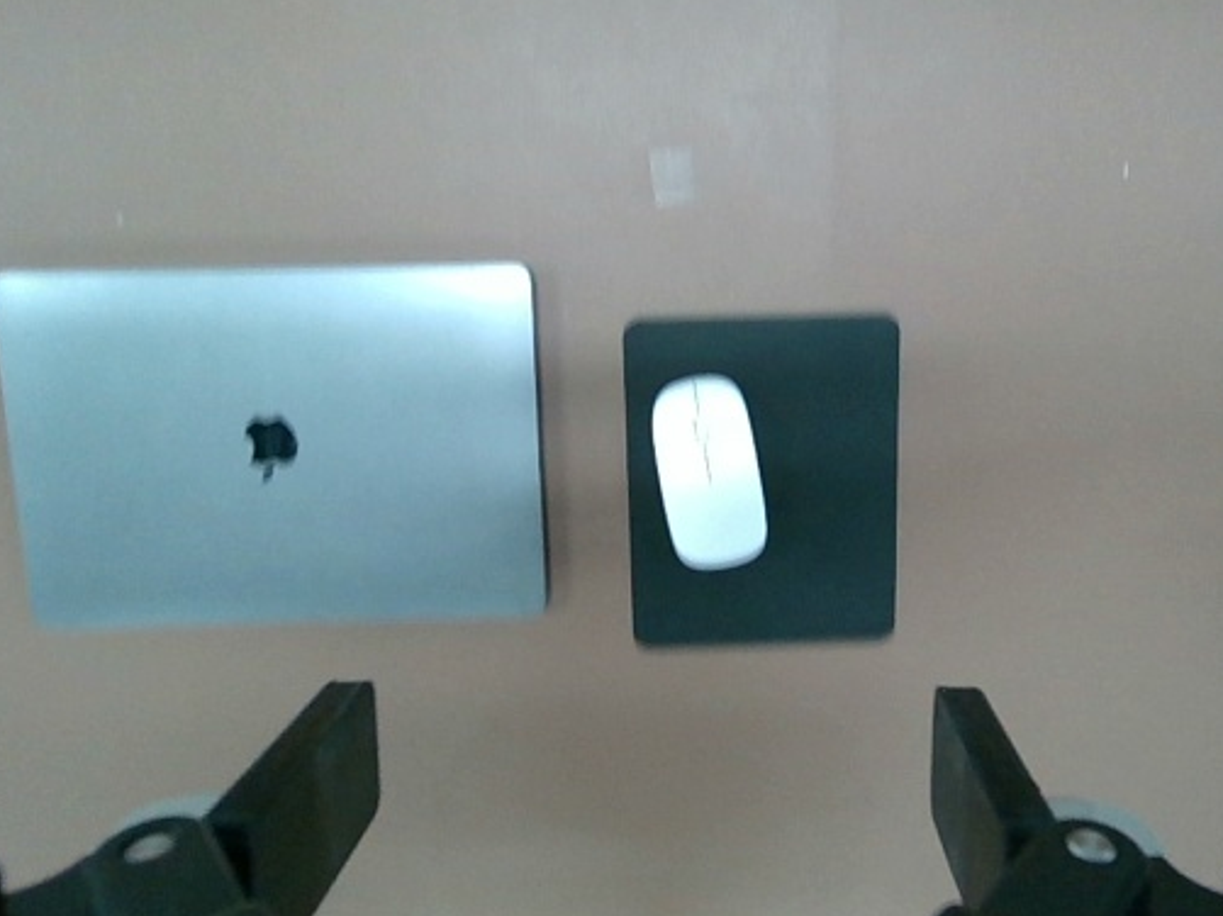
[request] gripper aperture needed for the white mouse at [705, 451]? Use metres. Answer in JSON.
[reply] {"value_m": 0.057}
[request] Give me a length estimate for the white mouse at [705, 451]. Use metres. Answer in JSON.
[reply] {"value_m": 0.118}
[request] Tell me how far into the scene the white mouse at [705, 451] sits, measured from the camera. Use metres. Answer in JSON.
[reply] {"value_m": 0.555}
